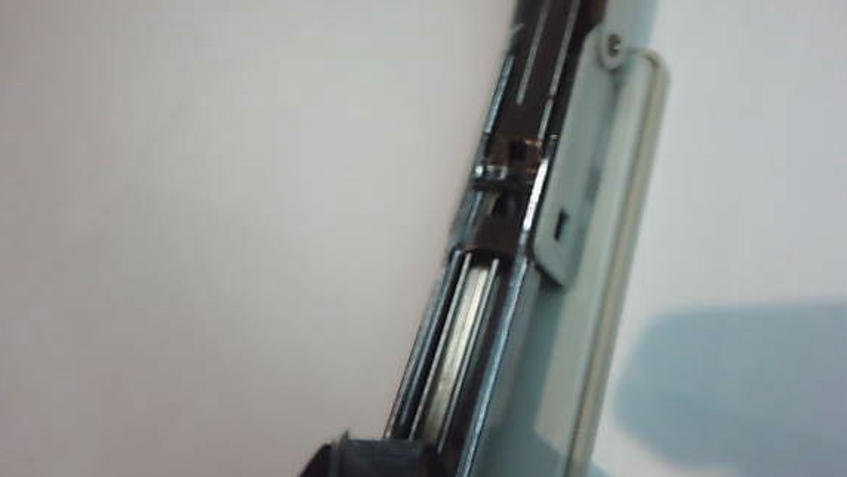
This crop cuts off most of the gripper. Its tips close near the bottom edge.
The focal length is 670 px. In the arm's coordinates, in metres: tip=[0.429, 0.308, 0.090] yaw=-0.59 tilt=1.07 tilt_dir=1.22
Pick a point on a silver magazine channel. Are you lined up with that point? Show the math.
Silver magazine channel: pixel (468, 348)
Spot straight below the gripper: (376, 461)
Gap right in the image: about 0.007 m
Gap up in the image: about 0.020 m
Image right, in the arm's axes = (cos(yaw), sin(yaw)) = (cos(-0.59), sin(-0.59)) = (0.831, -0.556)
Image up, in the arm's axes = (-sin(yaw), cos(yaw)) = (0.556, 0.831)
Move = gap right * image right + gap up * image up = 0.007 * (0.831, -0.556) + 0.020 * (0.556, 0.831) = (0.017, 0.013) m
Goal = tip + move = (0.429, 0.308) + (0.017, 0.013) = (0.446, 0.321) m
Distance to move = sqrt(0.017^2 + 0.013^2) = 0.021 m
Lined up (within 0.02 m)? 0.021 >= 0.02, so no
